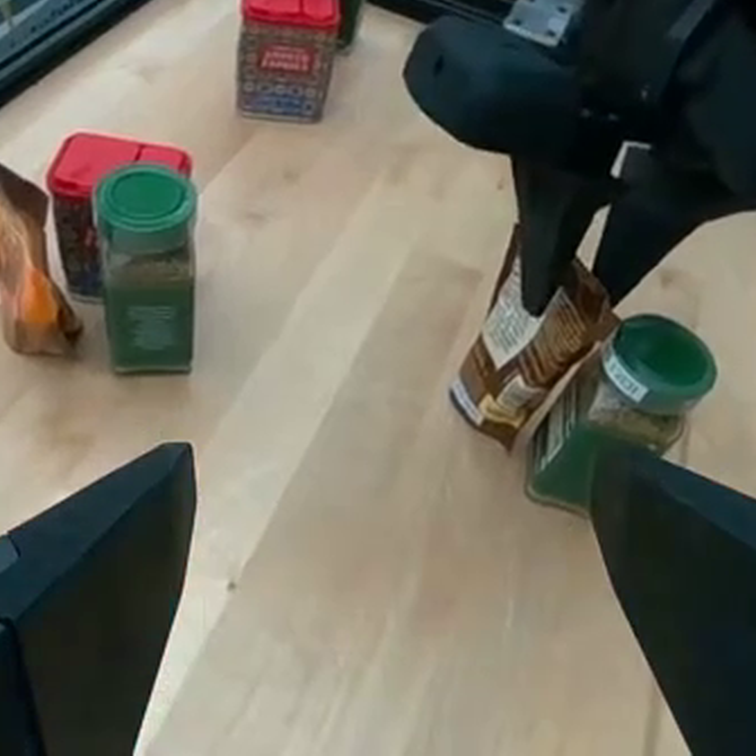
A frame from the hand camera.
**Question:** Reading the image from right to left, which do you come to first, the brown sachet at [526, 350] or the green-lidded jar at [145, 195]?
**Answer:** the brown sachet

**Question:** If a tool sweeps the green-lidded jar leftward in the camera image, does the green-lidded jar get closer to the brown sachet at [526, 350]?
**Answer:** no

